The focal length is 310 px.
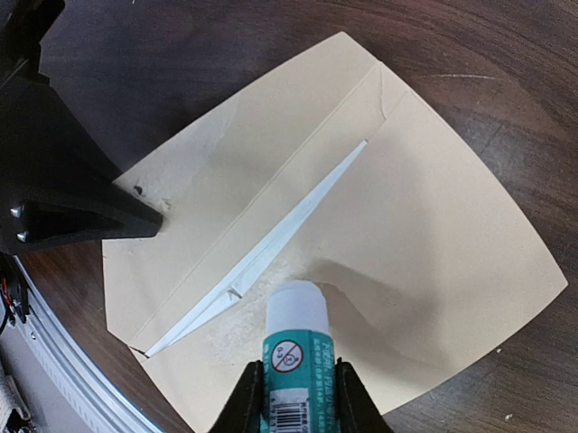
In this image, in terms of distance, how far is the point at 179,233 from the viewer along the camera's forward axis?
14.1 cm

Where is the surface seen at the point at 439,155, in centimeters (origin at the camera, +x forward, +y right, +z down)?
(10.1, 5.3, -2.1)

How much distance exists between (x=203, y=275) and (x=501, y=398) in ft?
0.49

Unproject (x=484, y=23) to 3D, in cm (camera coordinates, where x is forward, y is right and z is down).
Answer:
(8.7, 7.5, -7.5)

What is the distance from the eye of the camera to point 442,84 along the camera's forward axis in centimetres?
9.8

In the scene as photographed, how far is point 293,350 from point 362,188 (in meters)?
0.06

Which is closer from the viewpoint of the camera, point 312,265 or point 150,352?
point 312,265

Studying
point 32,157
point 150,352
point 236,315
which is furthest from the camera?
point 150,352

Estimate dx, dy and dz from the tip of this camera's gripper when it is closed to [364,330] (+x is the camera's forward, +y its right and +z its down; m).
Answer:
(0.024, 0.027, -0.007)

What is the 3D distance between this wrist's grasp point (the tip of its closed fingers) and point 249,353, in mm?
52

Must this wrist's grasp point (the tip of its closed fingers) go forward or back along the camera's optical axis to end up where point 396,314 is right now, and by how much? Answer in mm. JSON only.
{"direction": "forward", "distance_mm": 19}

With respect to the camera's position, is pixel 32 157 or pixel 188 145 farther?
pixel 188 145

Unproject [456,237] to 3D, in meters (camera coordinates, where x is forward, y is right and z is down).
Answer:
(0.101, 0.060, 0.009)

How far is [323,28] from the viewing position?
0.11 meters

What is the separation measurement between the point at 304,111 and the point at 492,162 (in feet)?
0.25

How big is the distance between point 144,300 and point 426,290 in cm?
14.7

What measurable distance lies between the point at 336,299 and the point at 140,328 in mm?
128

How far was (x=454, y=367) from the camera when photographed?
4.05 inches

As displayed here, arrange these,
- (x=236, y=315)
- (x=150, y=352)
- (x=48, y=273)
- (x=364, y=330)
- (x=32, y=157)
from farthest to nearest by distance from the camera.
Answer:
1. (x=48, y=273)
2. (x=150, y=352)
3. (x=236, y=315)
4. (x=364, y=330)
5. (x=32, y=157)

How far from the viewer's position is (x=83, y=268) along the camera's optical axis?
7.62 inches

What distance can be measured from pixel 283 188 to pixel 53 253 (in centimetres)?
23.5

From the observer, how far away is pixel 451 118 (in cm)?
9.8

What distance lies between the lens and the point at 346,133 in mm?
113

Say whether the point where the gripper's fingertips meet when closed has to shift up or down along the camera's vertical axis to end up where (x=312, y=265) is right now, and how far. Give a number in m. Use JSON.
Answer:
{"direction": "up", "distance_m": 0.034}

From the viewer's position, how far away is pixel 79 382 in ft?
0.74

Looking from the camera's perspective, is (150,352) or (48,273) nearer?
(150,352)

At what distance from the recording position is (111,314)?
0.17m
